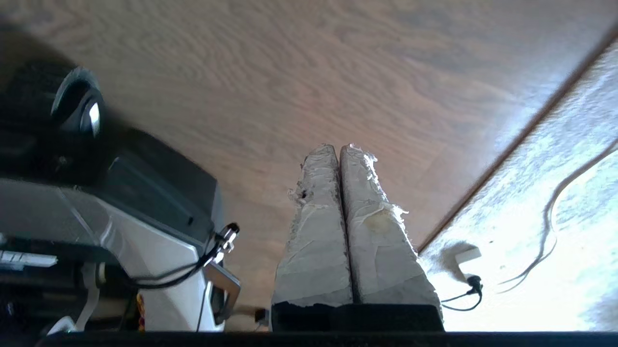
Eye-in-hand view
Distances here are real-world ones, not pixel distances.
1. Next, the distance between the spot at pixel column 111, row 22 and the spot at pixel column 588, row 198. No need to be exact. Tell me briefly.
Just about 104 centimeters.
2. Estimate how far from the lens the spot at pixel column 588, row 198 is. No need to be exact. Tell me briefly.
Around 75 centimeters.
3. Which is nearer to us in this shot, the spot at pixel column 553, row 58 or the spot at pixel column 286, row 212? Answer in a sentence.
It looks like the spot at pixel column 553, row 58 is nearer.
